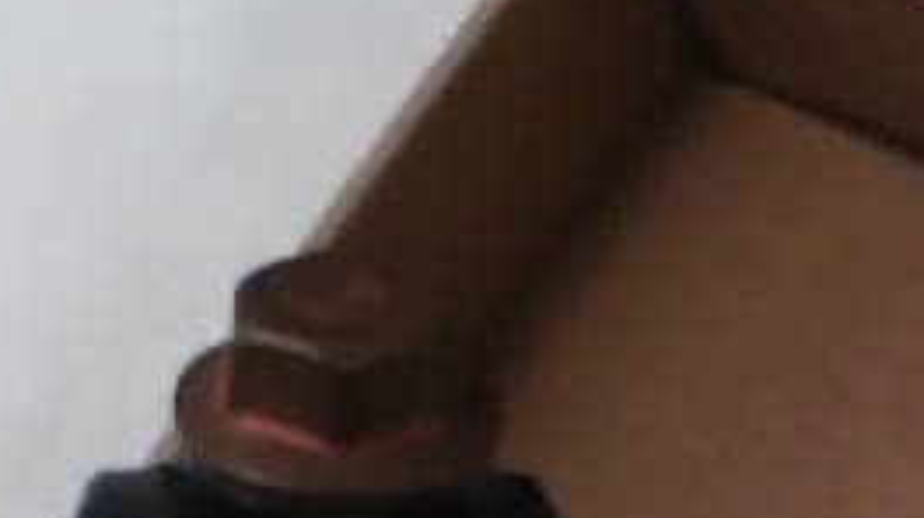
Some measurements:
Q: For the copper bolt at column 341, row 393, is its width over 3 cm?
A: No.
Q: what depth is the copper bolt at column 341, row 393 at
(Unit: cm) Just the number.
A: 10.5
